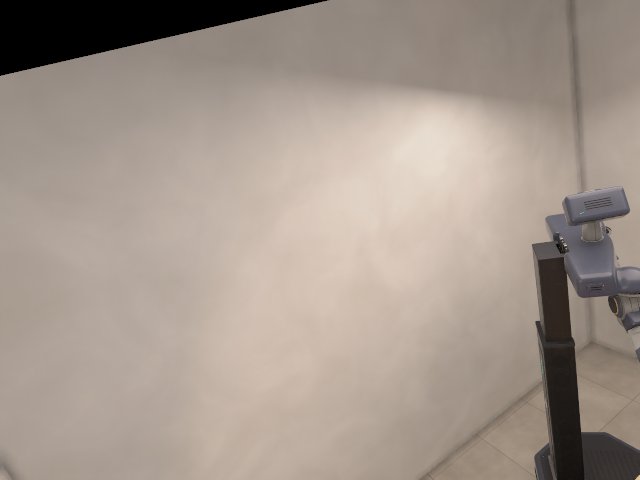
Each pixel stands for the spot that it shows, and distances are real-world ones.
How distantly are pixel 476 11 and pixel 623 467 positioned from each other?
85.64 inches

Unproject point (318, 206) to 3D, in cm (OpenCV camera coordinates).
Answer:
(-0.6, -13.9, 185.0)

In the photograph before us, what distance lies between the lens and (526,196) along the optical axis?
2.480 m

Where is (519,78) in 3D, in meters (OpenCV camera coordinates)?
(1.020, -0.825, 2.275)

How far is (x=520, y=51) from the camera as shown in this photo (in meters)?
2.241

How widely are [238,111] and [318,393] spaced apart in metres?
1.277

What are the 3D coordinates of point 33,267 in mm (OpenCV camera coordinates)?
(-899, 86, 1396)

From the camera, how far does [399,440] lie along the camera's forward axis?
2362mm

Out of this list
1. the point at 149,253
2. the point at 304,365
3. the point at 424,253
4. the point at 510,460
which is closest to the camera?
the point at 149,253

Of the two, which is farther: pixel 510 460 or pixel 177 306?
pixel 510 460

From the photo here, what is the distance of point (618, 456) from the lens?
6.734ft

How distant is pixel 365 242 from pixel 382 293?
0.918ft

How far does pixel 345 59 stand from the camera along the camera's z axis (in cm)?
178.0

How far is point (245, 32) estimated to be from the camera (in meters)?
1.571

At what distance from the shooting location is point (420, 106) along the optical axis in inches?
78.94

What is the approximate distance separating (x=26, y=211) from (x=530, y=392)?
2.895m

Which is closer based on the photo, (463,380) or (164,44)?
(164,44)

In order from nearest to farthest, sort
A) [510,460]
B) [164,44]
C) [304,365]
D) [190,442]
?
[164,44], [190,442], [304,365], [510,460]

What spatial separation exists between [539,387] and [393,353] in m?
1.290

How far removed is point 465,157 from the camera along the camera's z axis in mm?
2199

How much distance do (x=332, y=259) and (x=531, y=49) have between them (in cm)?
151.5

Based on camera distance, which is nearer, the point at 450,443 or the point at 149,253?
the point at 149,253

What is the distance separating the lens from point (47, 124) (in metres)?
1.342
